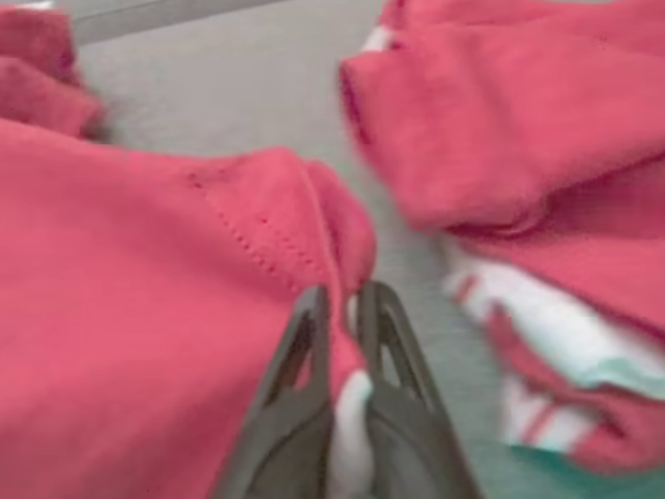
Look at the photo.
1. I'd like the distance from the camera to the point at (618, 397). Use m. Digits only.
0.121
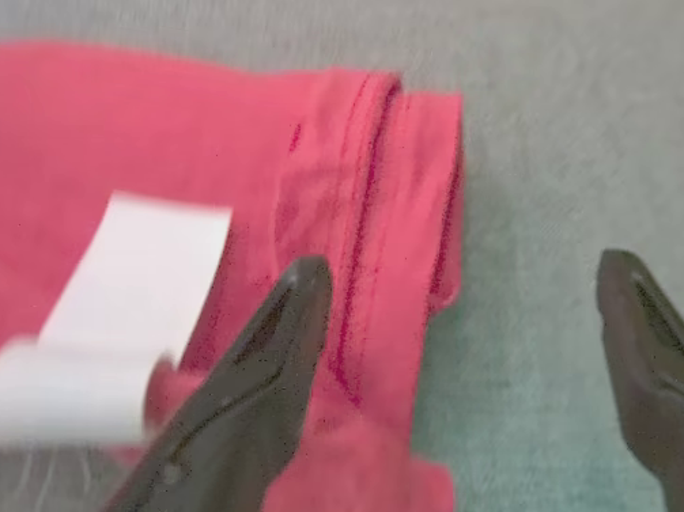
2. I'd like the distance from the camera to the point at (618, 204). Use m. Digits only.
0.167
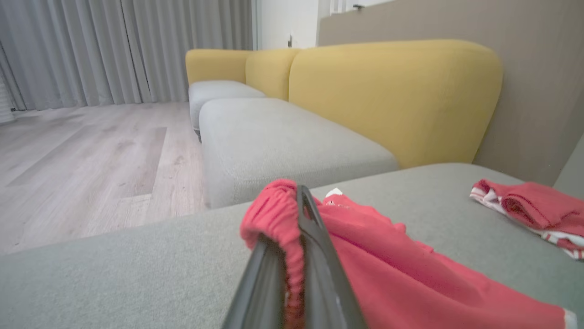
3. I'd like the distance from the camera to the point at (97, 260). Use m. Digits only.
0.256
